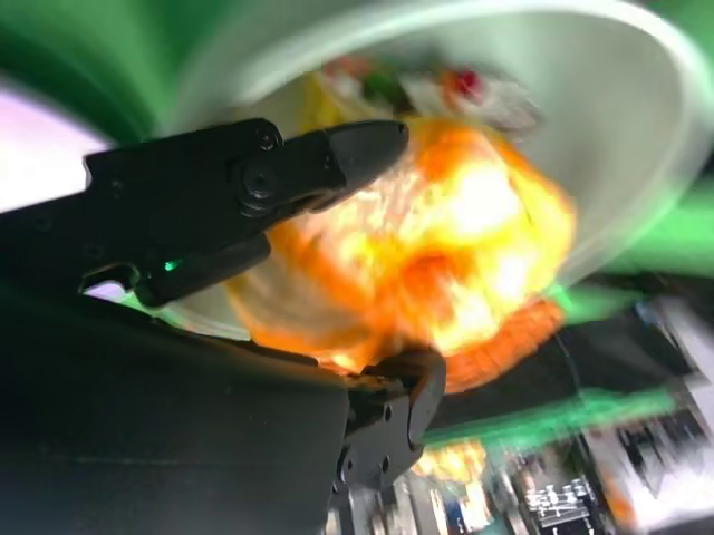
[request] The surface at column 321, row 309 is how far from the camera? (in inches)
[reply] The depth is 5.0in.
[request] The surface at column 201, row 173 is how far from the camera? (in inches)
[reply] The depth is 3.0in.
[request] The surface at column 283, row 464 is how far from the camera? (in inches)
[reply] The depth is 2.8in.
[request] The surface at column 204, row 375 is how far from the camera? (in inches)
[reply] The depth is 2.4in.
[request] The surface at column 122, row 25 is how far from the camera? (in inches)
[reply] The depth is 6.2in.
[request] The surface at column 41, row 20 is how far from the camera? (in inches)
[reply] The depth is 5.9in.
